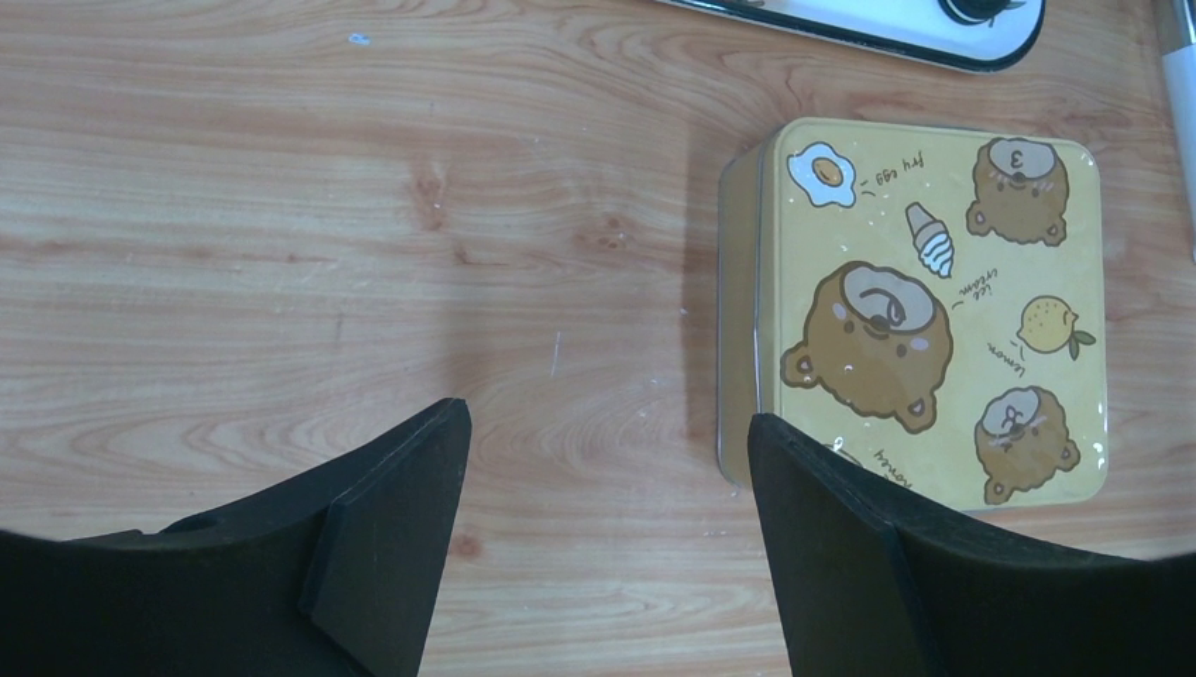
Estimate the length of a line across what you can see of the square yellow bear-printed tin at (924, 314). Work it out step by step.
Physical size ~ 19.3 cm
Edge pixels: (719, 314), (1103, 314)
Size in pixels = 1103 - 719 = 384 px
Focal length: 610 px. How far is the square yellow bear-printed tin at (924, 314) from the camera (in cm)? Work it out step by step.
Depth = focal length * physical size / size in pixels = 610 * 19.3 / 384 = 30.7 cm
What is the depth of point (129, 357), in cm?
26.3
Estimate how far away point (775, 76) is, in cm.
33.4
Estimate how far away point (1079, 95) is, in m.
0.383
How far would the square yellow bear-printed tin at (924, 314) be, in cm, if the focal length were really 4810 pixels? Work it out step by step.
Depth = focal length * physical size / size in pixels = 4810 * 19.3 / 384 = 241.8 cm
